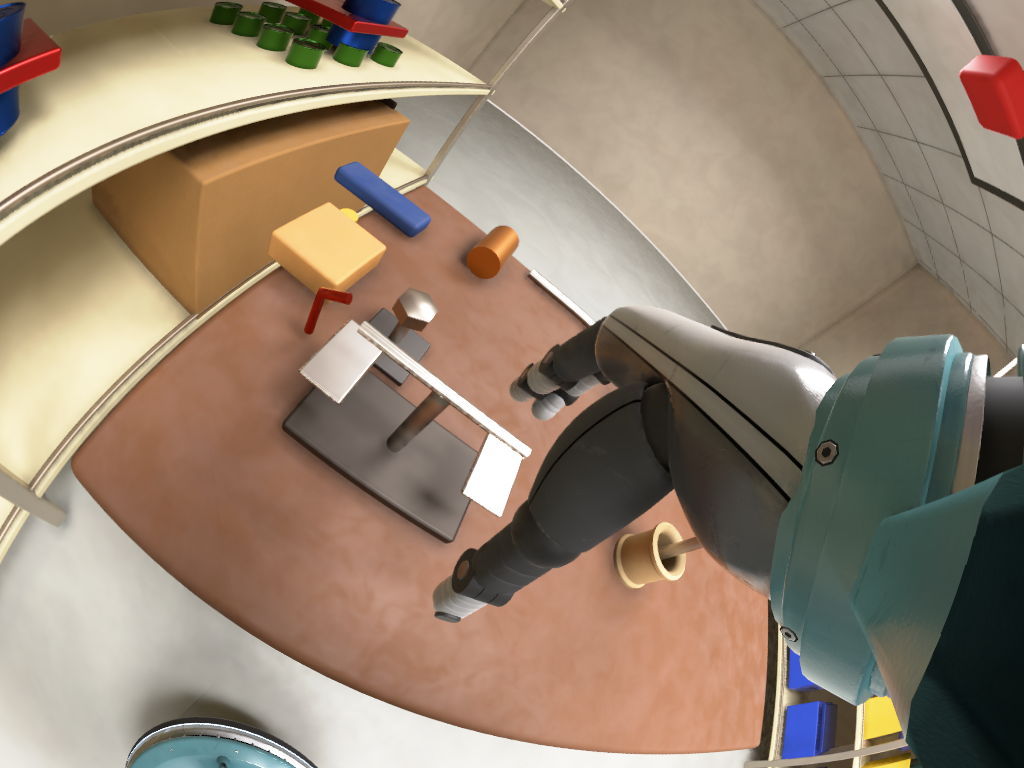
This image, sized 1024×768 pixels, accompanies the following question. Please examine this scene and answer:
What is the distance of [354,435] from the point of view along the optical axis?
0.312 metres

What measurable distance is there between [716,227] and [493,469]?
5102 mm

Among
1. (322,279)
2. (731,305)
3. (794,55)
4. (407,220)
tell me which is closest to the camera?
(322,279)

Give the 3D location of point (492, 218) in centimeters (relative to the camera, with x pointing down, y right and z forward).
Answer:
(-102.7, -12.1, 225.8)

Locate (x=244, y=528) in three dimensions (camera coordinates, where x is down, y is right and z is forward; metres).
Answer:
(0.109, -0.201, 0.229)

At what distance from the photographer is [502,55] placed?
349.6 cm

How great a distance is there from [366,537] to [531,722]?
0.241m

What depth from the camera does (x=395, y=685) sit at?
0.763 ft

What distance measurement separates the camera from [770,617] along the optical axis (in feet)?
6.879

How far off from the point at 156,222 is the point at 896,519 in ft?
3.471

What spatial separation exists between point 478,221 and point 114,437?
2.194 metres

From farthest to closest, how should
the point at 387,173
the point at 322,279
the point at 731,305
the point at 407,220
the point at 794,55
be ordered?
1. the point at 731,305
2. the point at 794,55
3. the point at 387,173
4. the point at 407,220
5. the point at 322,279

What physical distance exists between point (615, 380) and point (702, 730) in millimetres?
636

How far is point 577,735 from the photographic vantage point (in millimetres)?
284

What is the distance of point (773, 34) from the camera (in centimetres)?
233.8

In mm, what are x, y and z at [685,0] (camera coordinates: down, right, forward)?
(-4229, 1913, 2454)

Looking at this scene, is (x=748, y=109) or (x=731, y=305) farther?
(x=731, y=305)

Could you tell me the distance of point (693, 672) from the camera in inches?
16.55

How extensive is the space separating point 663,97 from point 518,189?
2514 mm

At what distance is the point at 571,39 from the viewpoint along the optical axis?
3.180m

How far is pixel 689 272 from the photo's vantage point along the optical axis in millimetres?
4699

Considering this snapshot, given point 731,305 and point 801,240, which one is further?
point 731,305

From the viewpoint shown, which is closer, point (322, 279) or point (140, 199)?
point (322, 279)
